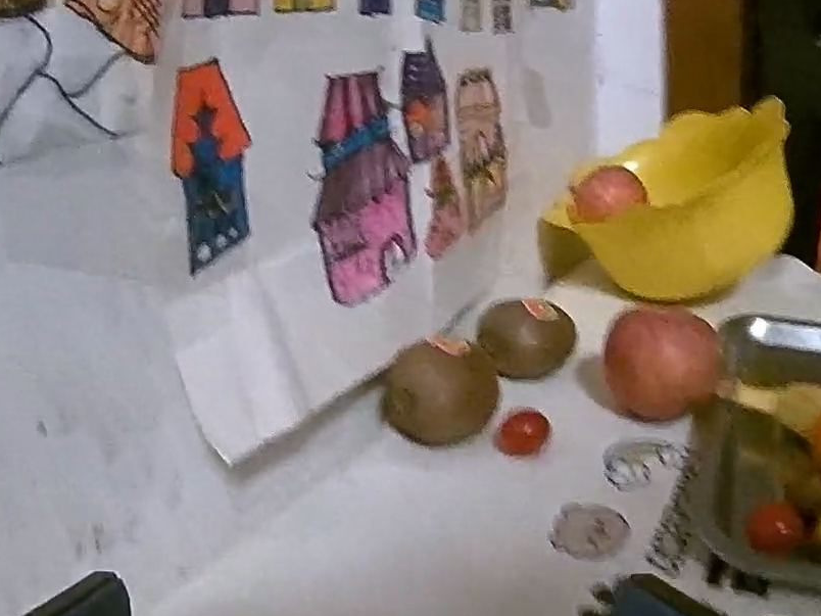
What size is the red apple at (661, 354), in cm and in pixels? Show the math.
True size ~ 6.3 cm
Endpoints: (656, 306), (669, 421)
Size in pixels = sqrt((669 - 656)**2 + (421 - 306)**2) = 116 px
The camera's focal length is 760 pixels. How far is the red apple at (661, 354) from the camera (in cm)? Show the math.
Distance = focal length * true size / size in pixels = 760 * 6.3 / 116 = 41.3 cm
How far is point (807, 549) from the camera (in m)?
0.272
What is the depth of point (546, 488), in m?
0.350
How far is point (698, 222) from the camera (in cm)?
48.2
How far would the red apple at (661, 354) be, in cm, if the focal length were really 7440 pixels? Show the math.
Distance = focal length * true size / size in pixels = 7440 * 6.3 / 116 = 404.1 cm
